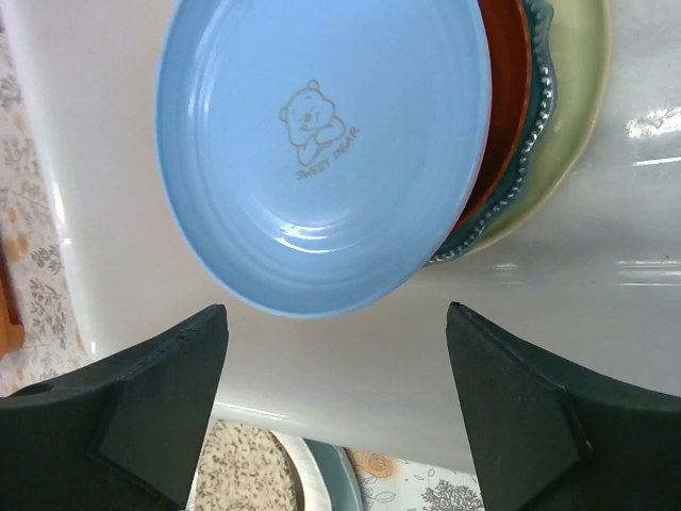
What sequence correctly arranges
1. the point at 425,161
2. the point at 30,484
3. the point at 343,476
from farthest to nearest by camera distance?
the point at 343,476 → the point at 425,161 → the point at 30,484

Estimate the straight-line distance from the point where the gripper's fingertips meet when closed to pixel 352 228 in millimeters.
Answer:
71

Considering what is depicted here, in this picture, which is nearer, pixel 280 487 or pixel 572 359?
pixel 572 359

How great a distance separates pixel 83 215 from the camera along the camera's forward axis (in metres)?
0.248

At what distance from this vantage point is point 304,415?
0.181m

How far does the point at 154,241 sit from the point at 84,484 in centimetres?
23.7

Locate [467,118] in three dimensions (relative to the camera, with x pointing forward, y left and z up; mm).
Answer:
(168, -51, 57)

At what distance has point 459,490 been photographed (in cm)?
29.5

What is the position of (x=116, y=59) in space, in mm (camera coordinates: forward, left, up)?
(262, 142, 128)

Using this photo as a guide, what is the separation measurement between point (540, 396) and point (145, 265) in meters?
0.263

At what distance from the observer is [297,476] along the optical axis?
1.056ft

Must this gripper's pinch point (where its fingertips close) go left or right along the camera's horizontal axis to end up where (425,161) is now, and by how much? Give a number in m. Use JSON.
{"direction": "right", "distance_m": 0.038}

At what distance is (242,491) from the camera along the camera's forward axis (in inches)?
14.06

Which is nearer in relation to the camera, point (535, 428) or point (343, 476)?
point (535, 428)

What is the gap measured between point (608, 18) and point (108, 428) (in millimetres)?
247

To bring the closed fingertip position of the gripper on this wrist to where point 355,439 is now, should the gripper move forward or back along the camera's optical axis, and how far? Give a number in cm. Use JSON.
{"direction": "forward", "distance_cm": 1.9}

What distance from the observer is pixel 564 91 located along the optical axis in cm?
20.2

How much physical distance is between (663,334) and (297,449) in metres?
0.243

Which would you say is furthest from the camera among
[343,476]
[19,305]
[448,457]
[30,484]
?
[19,305]

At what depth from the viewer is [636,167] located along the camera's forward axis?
205mm

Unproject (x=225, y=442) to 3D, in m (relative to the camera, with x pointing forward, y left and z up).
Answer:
(0.371, 0.103, -0.162)

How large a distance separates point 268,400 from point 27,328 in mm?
587

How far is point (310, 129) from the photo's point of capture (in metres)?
0.216

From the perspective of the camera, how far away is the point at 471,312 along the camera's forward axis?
0.131 metres

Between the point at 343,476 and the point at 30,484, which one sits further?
the point at 343,476

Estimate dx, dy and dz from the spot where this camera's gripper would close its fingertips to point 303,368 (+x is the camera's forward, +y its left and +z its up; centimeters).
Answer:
(6.8, 1.8, -3.7)

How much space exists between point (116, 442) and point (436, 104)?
0.164 meters
